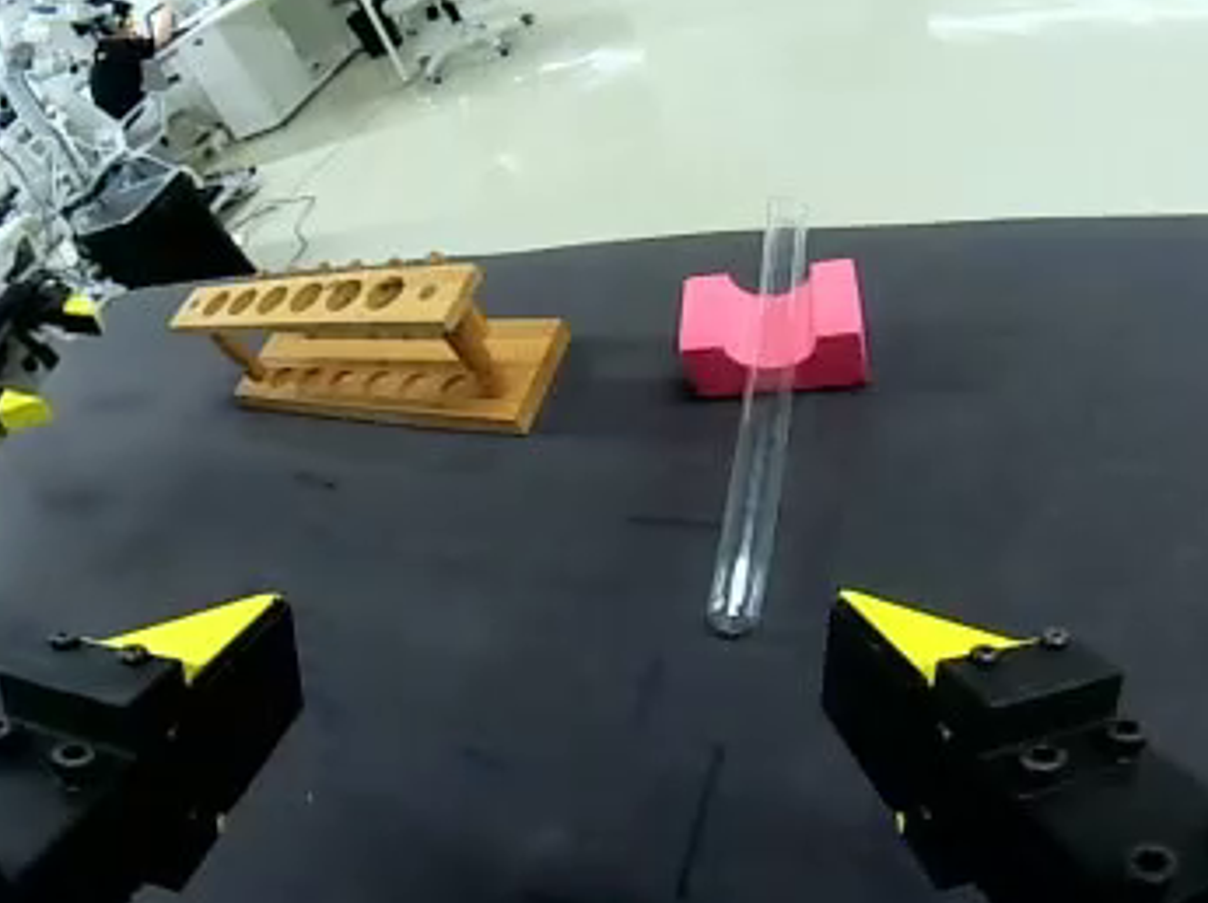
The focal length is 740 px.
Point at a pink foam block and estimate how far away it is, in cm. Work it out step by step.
Location: (723, 320)
Edges: (682, 336), (864, 321)
Span in pixels = √((864 − 682)² + (336 − 321)²) = 183 px
Physical span ≈ 7.9 cm
Depth = focal length × physical span / span in pixels = 740 × 7.9 / 183 = 31.9 cm
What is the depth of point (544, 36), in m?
3.094
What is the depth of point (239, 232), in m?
2.831
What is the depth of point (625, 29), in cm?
280.7
